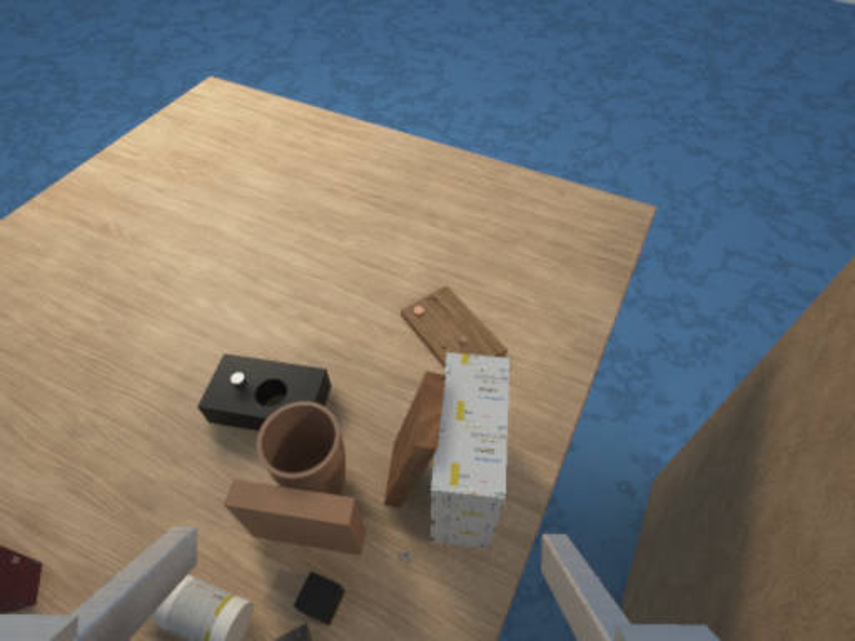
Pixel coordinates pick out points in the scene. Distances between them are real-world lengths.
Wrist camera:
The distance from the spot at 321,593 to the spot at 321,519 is 9 centimetres.
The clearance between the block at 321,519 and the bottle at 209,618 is 6 centimetres.
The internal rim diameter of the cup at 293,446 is 7 centimetres.
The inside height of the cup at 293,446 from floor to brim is 11 centimetres.
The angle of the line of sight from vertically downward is 37°.
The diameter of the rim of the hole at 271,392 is 4 centimetres.
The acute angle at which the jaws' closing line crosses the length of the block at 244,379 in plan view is 10°.
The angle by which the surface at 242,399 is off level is 0°.
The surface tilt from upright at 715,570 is 0°.
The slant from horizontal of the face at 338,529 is 89°.
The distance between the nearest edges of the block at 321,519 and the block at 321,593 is 3 centimetres.
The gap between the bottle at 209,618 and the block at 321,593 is 4 centimetres.
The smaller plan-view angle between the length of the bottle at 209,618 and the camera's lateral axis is 20°.
